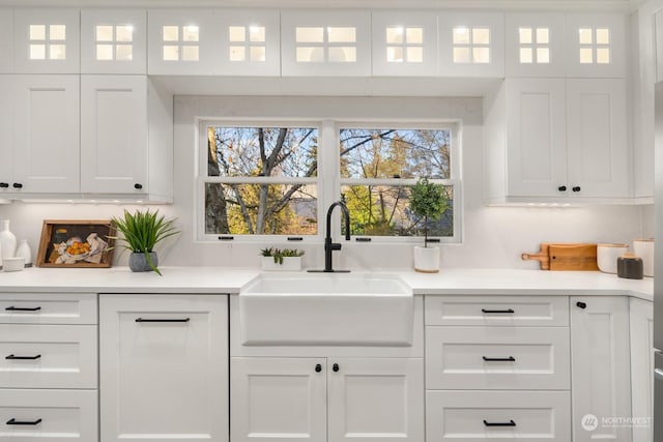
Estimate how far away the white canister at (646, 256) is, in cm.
201.4
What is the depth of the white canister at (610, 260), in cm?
212.3
